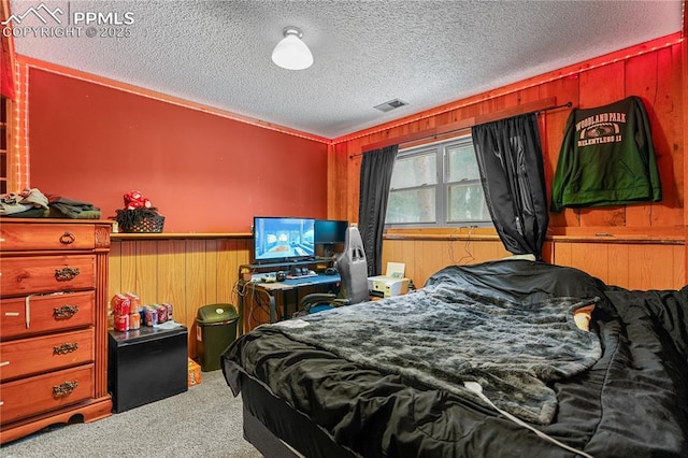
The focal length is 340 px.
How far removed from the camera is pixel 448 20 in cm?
201

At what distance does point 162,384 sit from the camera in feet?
7.85

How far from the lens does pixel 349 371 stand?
4.02 ft

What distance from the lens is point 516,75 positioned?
273 cm

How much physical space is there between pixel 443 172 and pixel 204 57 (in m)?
2.36

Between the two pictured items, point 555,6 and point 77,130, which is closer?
point 555,6

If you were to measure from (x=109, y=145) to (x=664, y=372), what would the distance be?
356cm

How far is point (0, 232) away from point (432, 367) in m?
2.32

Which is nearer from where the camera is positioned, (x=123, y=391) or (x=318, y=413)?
(x=318, y=413)

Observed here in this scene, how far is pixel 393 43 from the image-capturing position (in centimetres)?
224

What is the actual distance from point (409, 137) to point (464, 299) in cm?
194

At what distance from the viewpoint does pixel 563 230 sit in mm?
2609

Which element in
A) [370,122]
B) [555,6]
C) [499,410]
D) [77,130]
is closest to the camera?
[499,410]

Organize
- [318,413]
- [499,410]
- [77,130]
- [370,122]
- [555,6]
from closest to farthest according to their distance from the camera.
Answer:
[499,410], [318,413], [555,6], [77,130], [370,122]

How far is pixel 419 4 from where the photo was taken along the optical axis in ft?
6.15

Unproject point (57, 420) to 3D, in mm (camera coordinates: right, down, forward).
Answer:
(-1677, 1123, 1980)

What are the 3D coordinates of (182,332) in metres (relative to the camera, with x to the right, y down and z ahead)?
(-1.20, 0.77, 2.51)

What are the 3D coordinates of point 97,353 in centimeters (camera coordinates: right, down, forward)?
(-157, 79, 215)

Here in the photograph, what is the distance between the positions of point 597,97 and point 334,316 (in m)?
2.46

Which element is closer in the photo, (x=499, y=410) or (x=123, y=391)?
(x=499, y=410)

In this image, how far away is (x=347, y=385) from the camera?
1146 millimetres

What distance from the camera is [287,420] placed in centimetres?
136

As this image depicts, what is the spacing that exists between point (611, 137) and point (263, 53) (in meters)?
2.48
